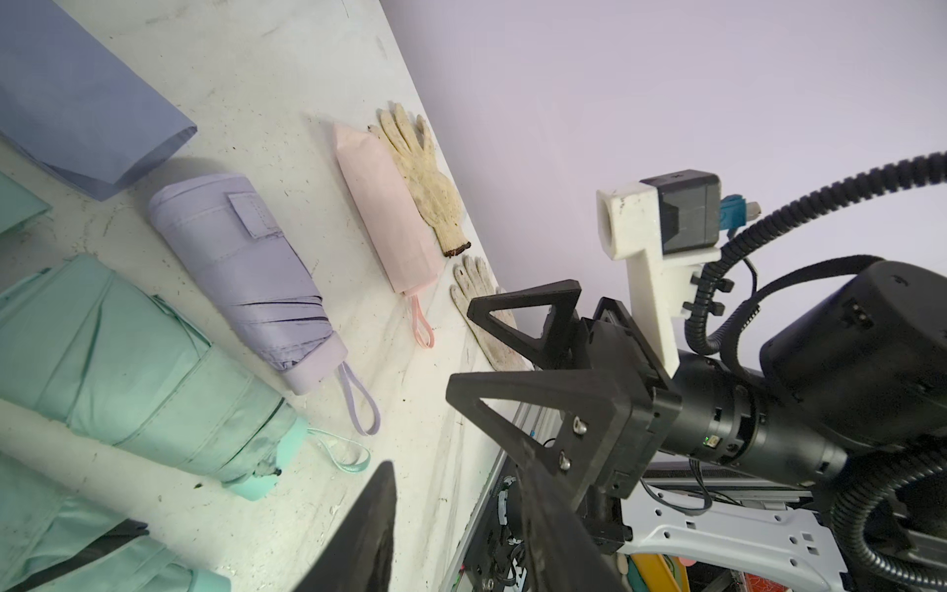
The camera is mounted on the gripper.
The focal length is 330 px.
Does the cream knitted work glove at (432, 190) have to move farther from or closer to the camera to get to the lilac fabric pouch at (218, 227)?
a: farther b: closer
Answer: b
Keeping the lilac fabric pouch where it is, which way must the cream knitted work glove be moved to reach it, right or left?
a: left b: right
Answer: a
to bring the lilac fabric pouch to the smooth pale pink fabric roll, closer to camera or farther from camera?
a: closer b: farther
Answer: b
